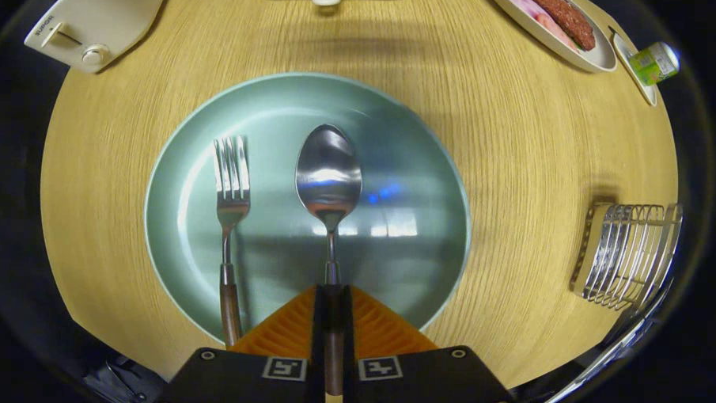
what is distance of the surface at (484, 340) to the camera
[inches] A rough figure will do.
7

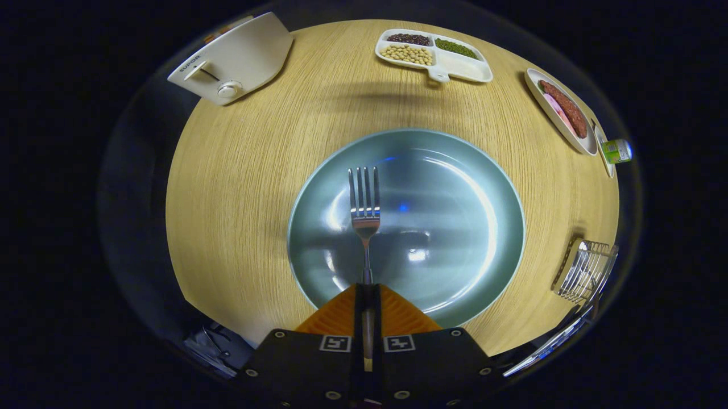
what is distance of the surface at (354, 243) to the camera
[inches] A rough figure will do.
6

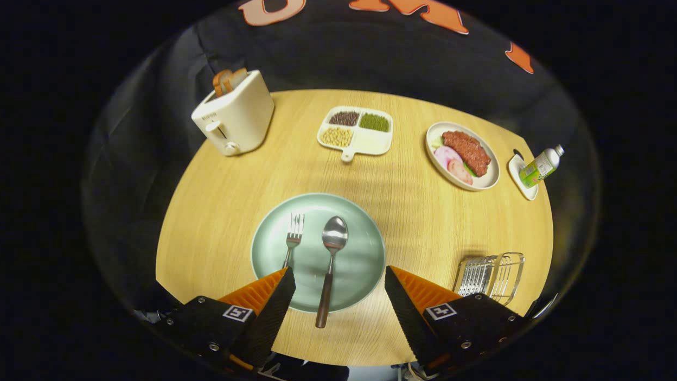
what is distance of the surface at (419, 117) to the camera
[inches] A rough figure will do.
16

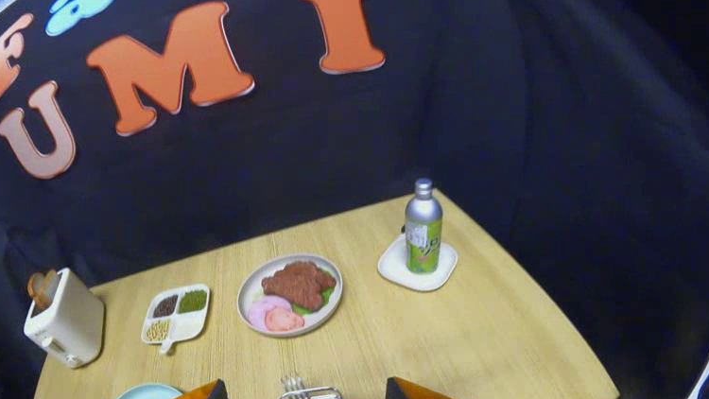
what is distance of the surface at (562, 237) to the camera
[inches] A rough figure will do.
28

